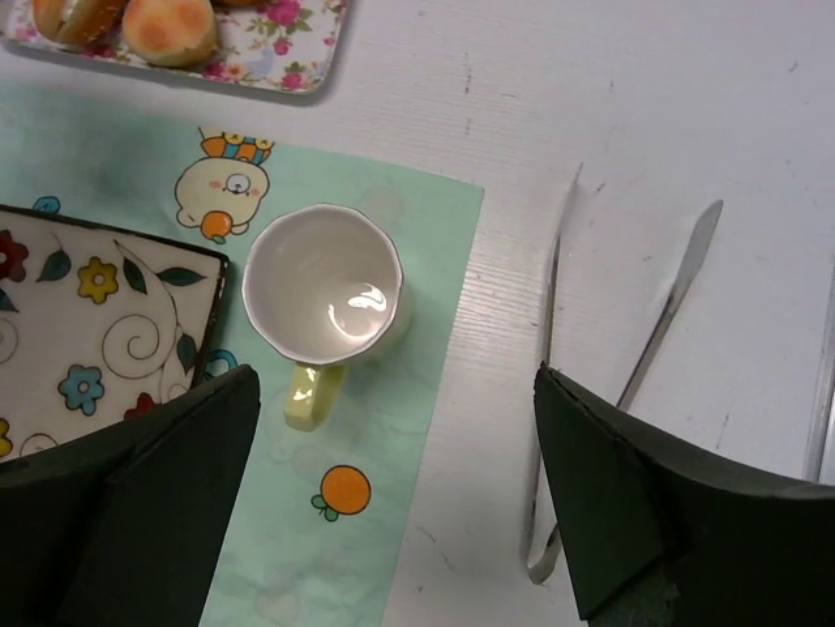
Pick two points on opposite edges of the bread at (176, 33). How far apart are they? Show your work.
True span ~ 6.5 cm
Endpoints: (123, 33), (215, 33)
Span in pixels = 215 - 123 = 92 px
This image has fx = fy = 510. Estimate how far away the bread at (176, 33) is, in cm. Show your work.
Distance from the camera = focal length * true span / span in pixels = 510 * 6.5 / 92 = 36.0 cm
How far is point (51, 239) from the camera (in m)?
0.379
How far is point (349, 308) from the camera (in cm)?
33.0
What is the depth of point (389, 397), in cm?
35.8
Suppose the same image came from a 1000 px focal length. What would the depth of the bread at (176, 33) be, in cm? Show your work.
Distance from the camera = focal length * true span / span in pixels = 1000 * 6.5 / 92 = 70.7 cm
